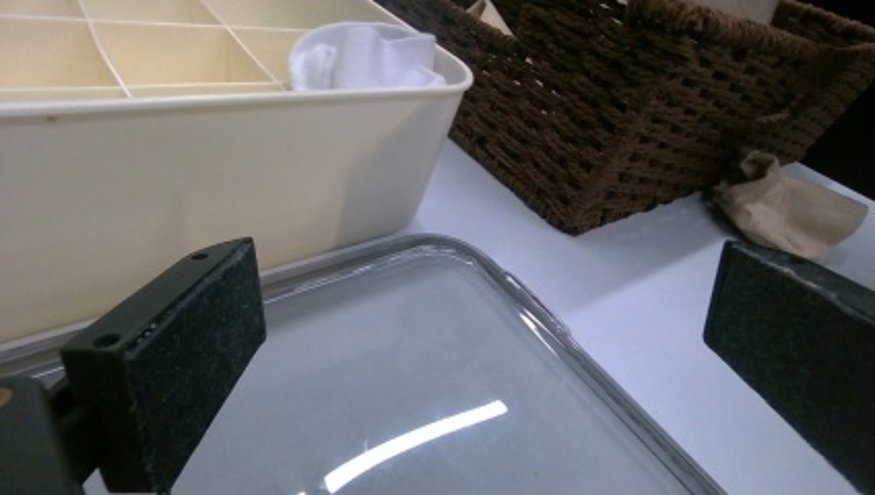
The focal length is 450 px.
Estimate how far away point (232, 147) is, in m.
0.130
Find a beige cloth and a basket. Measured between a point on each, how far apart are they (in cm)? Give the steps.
Beige cloth: at (789, 203), depth ~ 30.0 cm
Basket: at (620, 114), depth ~ 20.9 cm
Difference in the image plane ~ 15.6 cm
Depth difference = 30.0 - 20.9 = 9.1 cm
Straight-line distance = sqrt(difference in the image plane**2 + depth difference**2) = sqrt(15.6**2 + 9.1**2) = 18.1 cm
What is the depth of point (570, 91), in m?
0.228
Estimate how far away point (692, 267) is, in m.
0.263
